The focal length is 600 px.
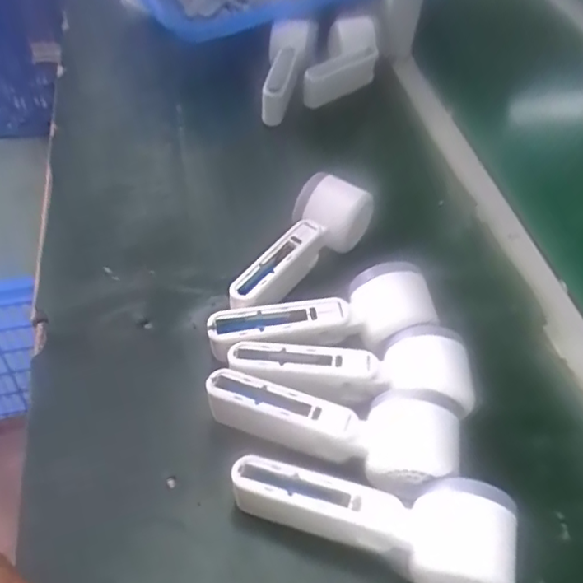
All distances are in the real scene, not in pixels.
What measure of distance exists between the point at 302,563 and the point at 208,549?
0.189ft

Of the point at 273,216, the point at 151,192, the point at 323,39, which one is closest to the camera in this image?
the point at 151,192

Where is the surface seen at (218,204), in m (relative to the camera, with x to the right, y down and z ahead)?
(-0.069, -0.083, 0.568)

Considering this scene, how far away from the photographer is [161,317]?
1.517 feet

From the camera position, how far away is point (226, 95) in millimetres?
642

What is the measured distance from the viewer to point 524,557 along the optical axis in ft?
1.219

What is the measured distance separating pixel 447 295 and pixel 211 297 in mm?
197

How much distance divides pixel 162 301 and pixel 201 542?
0.616ft

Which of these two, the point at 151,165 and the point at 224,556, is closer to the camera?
the point at 224,556

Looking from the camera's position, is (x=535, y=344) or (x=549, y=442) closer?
(x=549, y=442)

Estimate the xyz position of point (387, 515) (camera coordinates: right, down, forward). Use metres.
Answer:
(0.055, 0.128, 0.342)

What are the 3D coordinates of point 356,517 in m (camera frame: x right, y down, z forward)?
(0.037, 0.129, 0.341)

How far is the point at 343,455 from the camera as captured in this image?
378 mm

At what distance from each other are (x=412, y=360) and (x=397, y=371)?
0.013 metres

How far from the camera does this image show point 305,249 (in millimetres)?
467

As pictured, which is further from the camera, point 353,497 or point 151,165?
point 151,165

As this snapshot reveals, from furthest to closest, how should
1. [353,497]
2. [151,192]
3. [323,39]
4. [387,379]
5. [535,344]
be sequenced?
[323,39] > [151,192] > [535,344] > [387,379] > [353,497]

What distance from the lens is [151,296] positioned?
18.91 inches

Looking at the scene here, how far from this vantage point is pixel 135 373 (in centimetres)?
42.7

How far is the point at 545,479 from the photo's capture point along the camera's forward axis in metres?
0.405

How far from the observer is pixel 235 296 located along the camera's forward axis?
433 mm

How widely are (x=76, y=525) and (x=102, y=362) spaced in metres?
0.111

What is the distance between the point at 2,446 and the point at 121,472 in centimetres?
76.4
